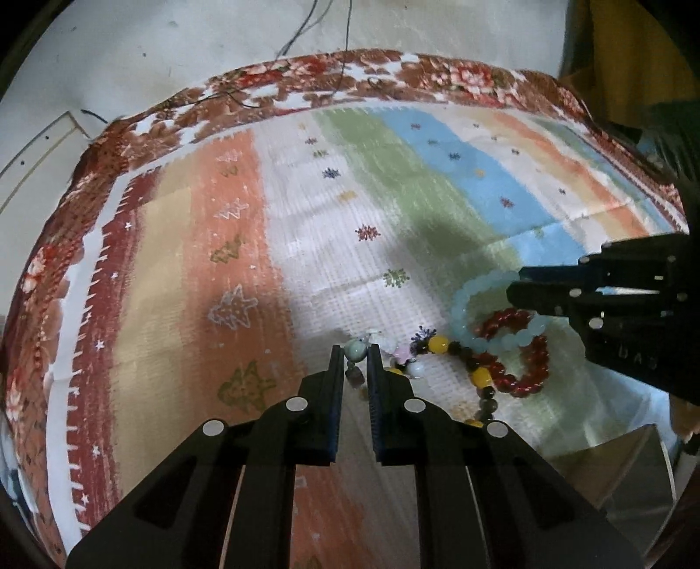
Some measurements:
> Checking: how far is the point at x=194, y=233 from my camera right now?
Looking through the camera, the point at x=194, y=233 is about 10.0 in away.
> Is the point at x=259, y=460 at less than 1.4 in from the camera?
No.
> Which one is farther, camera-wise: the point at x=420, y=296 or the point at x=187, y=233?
Of the point at x=420, y=296 and the point at x=187, y=233, the one farther from the camera is the point at x=187, y=233.
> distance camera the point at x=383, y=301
From the viewpoint of this photo, the point at x=383, y=301 is 8.1 in away.
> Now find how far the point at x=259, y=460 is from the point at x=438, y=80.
The point at x=438, y=80 and the point at x=259, y=460 are 36.0 in apart.
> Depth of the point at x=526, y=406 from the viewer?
The picture puts the point at x=526, y=406 at a depth of 6.0 in.
